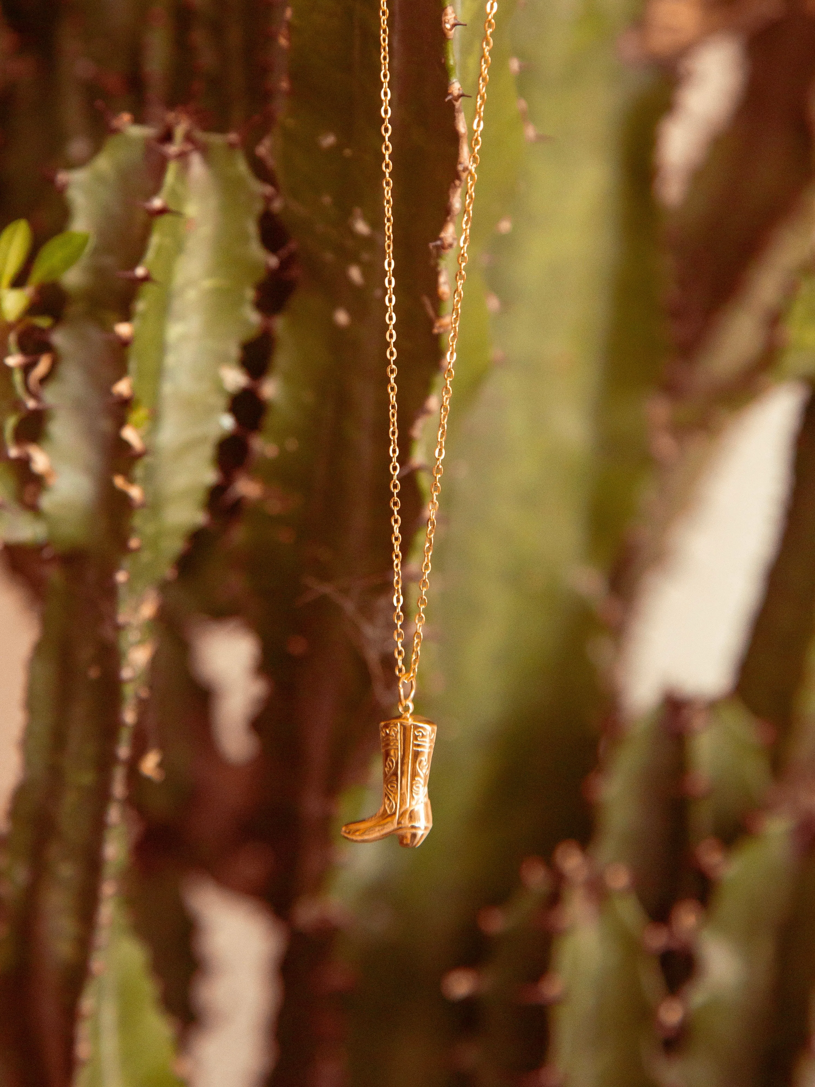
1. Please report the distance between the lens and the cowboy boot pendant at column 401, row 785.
Approx. 0.15 m.
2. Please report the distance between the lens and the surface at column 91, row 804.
Approx. 0.16 m.
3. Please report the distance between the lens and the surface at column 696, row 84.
Approx. 0.20 m.
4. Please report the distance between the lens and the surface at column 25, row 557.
Approx. 0.17 m.
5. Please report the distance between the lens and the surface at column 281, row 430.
Approx. 0.17 m.
